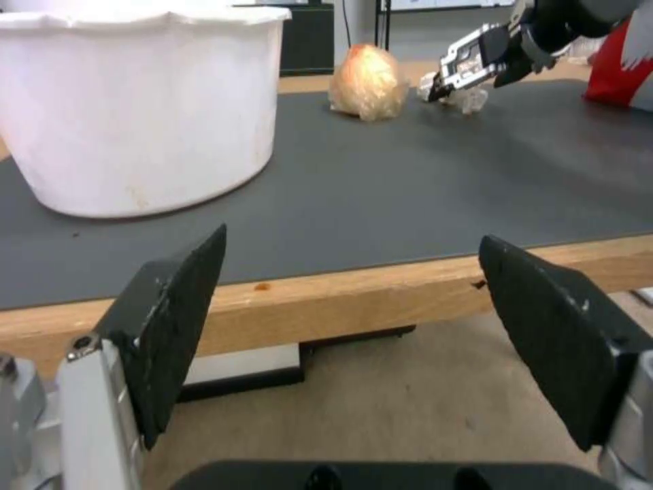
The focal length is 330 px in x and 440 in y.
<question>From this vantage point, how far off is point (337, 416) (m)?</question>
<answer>Point (337, 416) sits about 1.046m away.</answer>
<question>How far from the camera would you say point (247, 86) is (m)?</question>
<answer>The camera is 0.219m from point (247, 86).</answer>
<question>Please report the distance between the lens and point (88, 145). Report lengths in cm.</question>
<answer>18.9cm from the camera.</answer>
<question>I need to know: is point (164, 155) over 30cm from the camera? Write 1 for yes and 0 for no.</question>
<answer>0</answer>
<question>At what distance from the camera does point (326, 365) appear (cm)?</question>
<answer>It's about 119.5cm away.</answer>
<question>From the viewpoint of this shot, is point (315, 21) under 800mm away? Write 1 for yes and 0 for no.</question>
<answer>1</answer>
